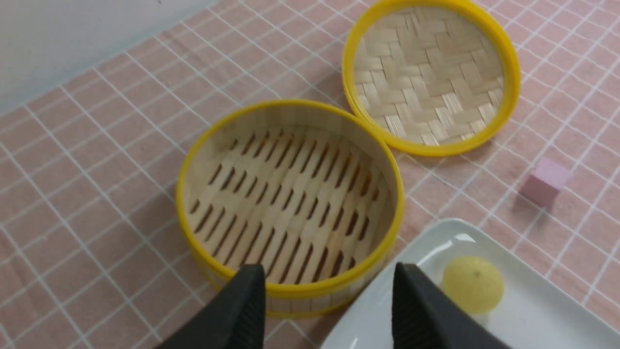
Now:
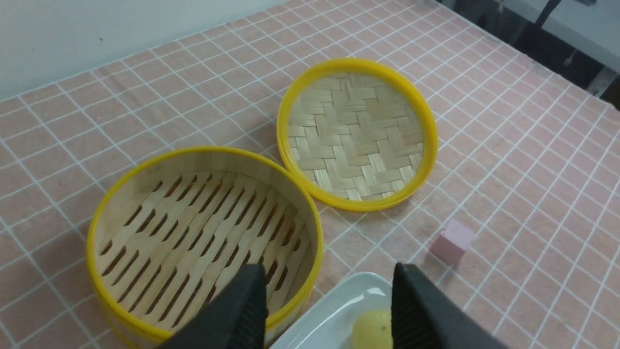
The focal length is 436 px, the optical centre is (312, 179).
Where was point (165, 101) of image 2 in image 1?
[228, 59]
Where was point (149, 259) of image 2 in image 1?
[235, 215]
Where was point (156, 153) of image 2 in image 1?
[227, 112]
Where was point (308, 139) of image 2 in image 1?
[376, 85]
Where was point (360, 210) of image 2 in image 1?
[438, 155]
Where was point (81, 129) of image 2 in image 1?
[154, 94]
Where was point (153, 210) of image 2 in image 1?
[232, 168]
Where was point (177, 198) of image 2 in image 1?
[253, 155]
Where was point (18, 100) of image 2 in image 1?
[93, 71]
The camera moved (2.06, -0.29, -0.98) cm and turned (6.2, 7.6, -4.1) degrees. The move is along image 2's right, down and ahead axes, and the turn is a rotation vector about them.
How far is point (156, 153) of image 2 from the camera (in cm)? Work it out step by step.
Same point in image 1: (227, 112)
Lens distortion: small
With the camera's turn undone = (227, 112) rotated by (-6.2, -7.6, 4.1) degrees = (170, 150)
Disparity in x = 170 - 156 = 14 px
Pixels from centre = 170 - 312 = -142 px
Depth = (focal length * move right - pixels from centre * move ahead) / disparity = (436 * 2.06 - (-142) * (-0.98)) / 14 = (898.16 - 139.16) / 14 = 759 / 14 = 54.2 cm
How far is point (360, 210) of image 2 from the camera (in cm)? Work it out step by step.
Same point in image 1: (438, 155)
Lens distortion: small
With the camera's turn undone = (438, 155) rotated by (-6.2, -7.6, 4.1) degrees = (377, 209)
Disparity in x = 377 - 360 = 17 px
Pixels from centre = 377 - 312 = 65 px
Depth = (focal length * move right - pixels from centre * move ahead) / disparity = (436 * 2.06 - 65 * (-0.98)) / 17 = (898.16 - (-63.7)) / 17 = 961.86 / 17 = 56.6 cm
